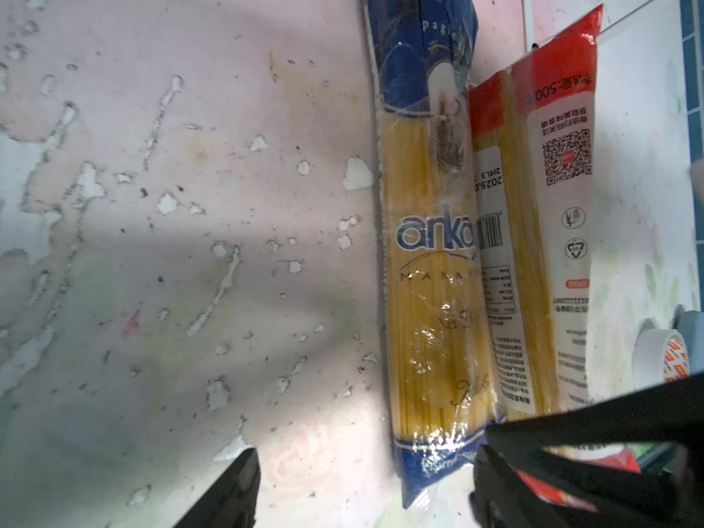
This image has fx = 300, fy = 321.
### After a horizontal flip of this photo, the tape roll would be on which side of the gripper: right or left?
Left.

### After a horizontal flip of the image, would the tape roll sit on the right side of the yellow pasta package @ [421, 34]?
No.

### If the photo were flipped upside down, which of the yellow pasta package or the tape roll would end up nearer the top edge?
The tape roll.

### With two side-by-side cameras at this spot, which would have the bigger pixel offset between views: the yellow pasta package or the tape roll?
The yellow pasta package.

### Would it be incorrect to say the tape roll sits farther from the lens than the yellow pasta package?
No.

